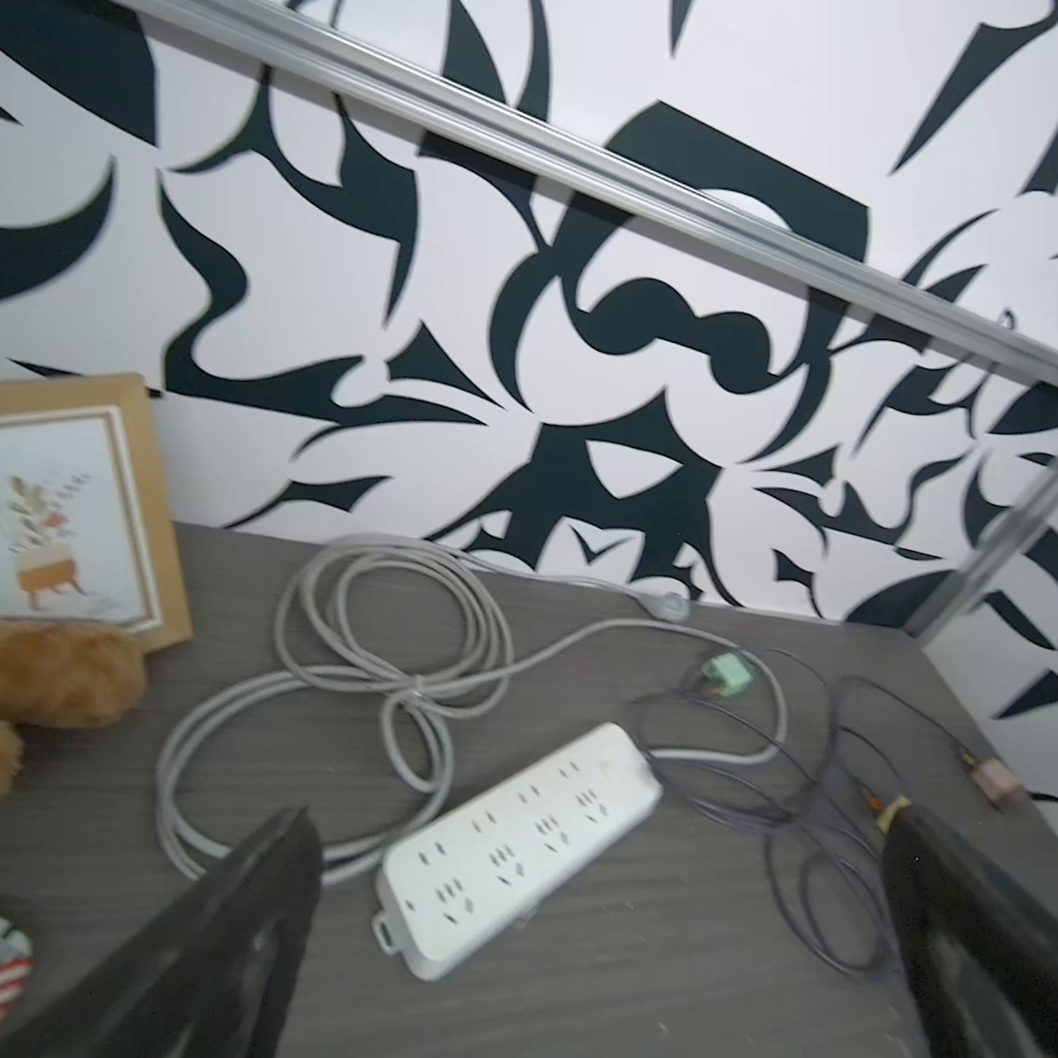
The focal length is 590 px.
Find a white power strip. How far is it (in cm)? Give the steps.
Location: (471, 872)
Edge pixels: (377, 940), (638, 750)
Size in the image = √((638 - 377)² + (940 - 750)²) = 323 px
Real size ≈ 23.1 cm
Depth = focal length × real size / size in the image = 590 × 23.1 / 323 = 42.2 cm
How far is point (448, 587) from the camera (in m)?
0.612
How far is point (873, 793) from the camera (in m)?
0.629
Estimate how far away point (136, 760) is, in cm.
39.1
